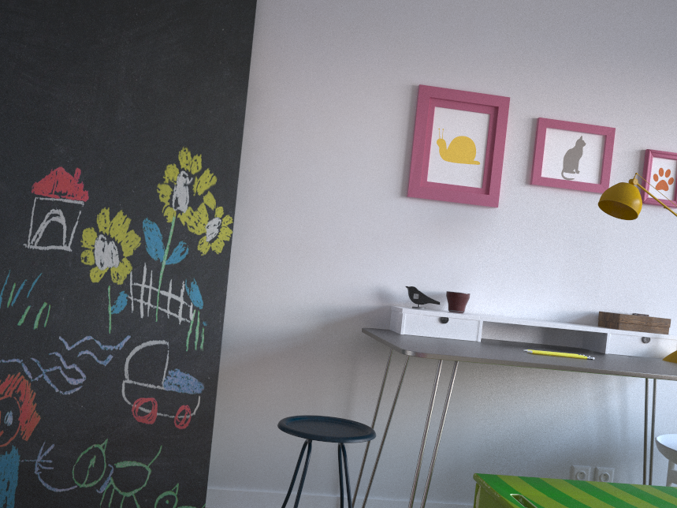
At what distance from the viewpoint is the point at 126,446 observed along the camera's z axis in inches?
95.3

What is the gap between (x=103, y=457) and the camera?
241cm

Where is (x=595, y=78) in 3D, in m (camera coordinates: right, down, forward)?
(1.05, -0.71, 2.90)

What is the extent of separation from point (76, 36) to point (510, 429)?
2244 mm

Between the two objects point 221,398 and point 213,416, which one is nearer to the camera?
point 213,416

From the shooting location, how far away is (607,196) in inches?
96.9

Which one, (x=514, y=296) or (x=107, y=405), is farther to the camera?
(x=514, y=296)

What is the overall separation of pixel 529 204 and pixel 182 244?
1385 mm

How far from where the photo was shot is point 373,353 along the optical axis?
2753 millimetres

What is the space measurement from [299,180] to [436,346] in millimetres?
909

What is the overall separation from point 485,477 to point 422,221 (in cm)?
114

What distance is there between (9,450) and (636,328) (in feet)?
7.72

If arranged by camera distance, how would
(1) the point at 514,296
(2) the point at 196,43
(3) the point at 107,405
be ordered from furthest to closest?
(1) the point at 514,296 → (2) the point at 196,43 → (3) the point at 107,405

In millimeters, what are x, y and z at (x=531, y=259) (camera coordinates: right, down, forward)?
(784, 22, 2847)

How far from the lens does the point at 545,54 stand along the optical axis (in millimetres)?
2870

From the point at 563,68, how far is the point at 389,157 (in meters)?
0.80

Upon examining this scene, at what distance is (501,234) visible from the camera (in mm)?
2832

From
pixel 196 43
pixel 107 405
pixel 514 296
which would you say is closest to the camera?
pixel 107 405

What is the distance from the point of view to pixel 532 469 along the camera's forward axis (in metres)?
2.83

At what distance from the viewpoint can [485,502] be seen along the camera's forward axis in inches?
75.3

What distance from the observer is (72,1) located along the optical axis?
8.45ft

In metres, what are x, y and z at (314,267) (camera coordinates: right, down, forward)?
(-0.10, 0.05, 2.73)

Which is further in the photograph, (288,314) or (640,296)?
(640,296)
